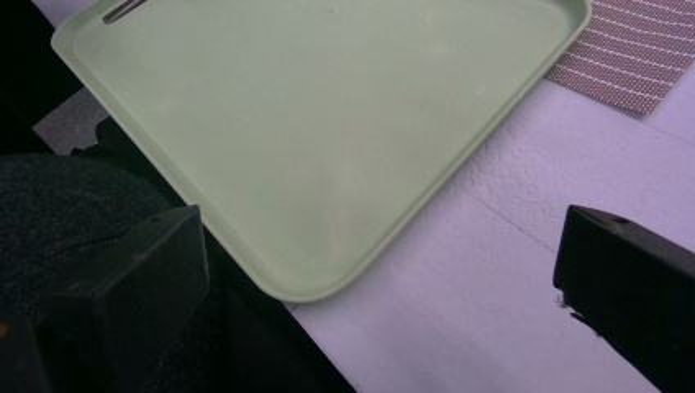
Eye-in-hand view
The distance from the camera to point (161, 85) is 280mm.
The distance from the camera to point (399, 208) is 190mm.
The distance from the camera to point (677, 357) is 62mm.
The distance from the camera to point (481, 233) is 178mm.
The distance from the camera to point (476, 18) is 245mm.
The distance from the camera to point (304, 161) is 218mm.
